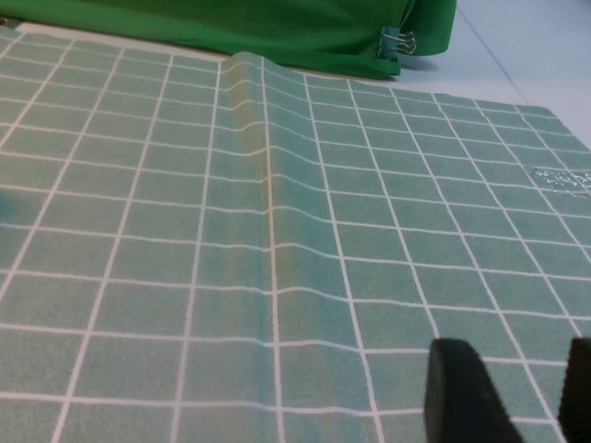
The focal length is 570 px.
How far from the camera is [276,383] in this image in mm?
290

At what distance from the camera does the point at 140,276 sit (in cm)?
33.3

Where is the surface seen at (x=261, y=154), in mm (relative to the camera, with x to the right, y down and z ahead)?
(-27, -55, 464)

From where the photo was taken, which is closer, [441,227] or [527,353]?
[527,353]

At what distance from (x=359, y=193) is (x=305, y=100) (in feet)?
0.541

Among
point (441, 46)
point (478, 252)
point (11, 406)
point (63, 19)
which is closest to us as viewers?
point (11, 406)

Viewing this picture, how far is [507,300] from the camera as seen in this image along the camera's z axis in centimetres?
37.3

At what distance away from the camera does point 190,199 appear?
403 millimetres

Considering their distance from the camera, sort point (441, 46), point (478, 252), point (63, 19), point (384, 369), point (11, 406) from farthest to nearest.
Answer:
point (441, 46)
point (63, 19)
point (478, 252)
point (384, 369)
point (11, 406)

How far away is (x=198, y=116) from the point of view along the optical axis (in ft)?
1.655

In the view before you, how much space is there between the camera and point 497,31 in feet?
2.936

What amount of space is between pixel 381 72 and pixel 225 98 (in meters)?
0.205

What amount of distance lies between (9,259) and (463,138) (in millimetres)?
420

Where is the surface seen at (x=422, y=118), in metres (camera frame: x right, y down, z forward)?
(0.132, -0.107, 0.590)

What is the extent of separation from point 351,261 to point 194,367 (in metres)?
0.134

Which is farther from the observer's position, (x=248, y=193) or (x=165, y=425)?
(x=248, y=193)

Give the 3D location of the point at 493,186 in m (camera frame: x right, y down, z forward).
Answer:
(0.174, -0.031, 0.498)

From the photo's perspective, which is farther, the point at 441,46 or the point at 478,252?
the point at 441,46

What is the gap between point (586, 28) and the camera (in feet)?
3.326

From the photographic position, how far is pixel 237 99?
0.537 metres

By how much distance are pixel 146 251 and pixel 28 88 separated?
0.232 meters

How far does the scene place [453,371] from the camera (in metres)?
0.093

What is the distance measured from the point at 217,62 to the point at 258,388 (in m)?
0.413
